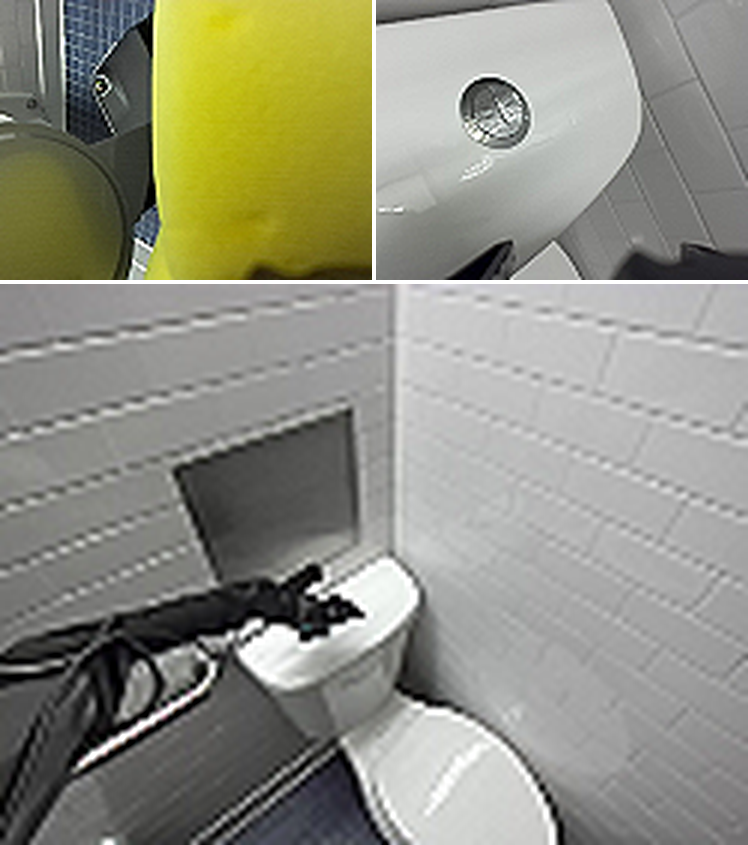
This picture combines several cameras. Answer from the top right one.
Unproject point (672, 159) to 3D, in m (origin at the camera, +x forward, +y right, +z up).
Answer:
(0.398, 0.160, -0.029)

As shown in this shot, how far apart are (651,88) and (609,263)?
42.3 cm

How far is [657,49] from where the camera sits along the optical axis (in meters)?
0.347

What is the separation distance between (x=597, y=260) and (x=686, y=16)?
53.6 cm

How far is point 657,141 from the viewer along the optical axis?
1.315ft

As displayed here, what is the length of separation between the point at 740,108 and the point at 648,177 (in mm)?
166

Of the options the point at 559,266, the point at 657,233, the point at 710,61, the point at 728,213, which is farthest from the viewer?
the point at 559,266

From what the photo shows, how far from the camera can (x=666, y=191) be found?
16.91 inches

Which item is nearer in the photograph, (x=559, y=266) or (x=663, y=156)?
(x=663, y=156)

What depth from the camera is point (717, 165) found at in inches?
14.26

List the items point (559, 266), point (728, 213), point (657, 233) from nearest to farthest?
point (728, 213) < point (657, 233) < point (559, 266)

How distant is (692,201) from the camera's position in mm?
407

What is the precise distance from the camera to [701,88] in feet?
1.097

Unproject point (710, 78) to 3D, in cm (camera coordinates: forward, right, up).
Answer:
(32.5, 17.4, 7.1)

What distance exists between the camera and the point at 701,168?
37.7cm

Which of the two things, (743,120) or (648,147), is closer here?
(743,120)

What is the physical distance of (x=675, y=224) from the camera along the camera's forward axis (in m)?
0.446

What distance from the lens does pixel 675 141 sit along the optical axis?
1.260 ft

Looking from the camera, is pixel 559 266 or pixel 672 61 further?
pixel 559 266

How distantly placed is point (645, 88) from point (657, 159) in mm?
112

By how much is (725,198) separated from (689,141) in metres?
0.092

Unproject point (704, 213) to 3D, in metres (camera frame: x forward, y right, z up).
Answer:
(0.403, 0.210, -0.108)

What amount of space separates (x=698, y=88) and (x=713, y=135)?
64 mm
